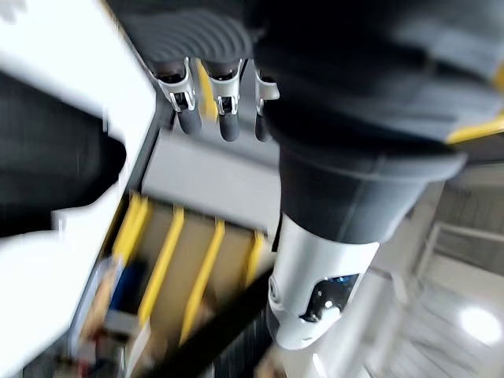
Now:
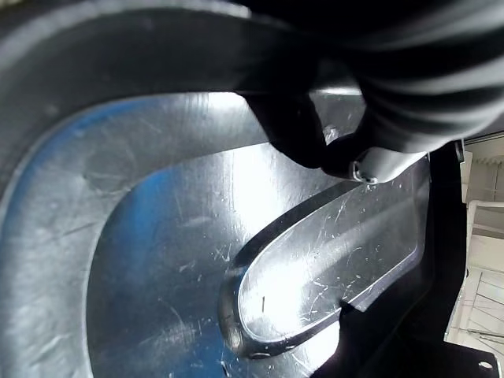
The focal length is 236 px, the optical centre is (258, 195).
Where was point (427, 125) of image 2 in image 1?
moved
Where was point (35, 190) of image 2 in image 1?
out of view
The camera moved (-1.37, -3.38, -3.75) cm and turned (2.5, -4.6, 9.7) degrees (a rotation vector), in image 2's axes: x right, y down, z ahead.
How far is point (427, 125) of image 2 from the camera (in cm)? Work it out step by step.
In image 1: it moved, so can't triangulate
Depth by eye ≈ 9.1 cm
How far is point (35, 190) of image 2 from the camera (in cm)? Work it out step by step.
In image 1: out of view, so can't triangulate
Depth by eye ≈ 7.3 cm
